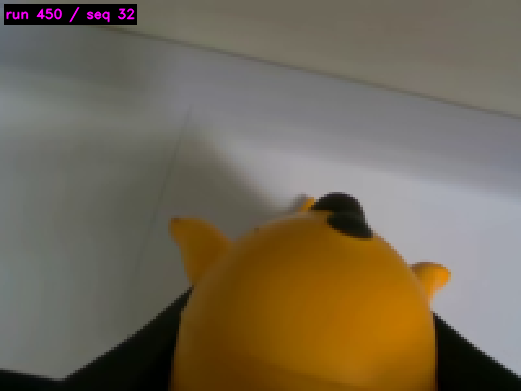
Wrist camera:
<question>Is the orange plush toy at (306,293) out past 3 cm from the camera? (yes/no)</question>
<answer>yes</answer>
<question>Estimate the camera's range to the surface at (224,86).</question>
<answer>20.7 cm</answer>
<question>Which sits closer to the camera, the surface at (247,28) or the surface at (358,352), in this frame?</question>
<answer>the surface at (358,352)</answer>
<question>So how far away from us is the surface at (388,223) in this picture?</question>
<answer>18.1 cm</answer>
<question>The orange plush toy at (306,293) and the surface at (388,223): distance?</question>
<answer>13.1 cm</answer>
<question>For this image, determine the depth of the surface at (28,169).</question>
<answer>18.1 cm</answer>
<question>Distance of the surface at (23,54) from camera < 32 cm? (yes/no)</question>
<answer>yes</answer>
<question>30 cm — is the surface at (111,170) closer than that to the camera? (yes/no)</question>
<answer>yes</answer>
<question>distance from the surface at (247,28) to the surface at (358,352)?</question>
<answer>18.7 cm</answer>
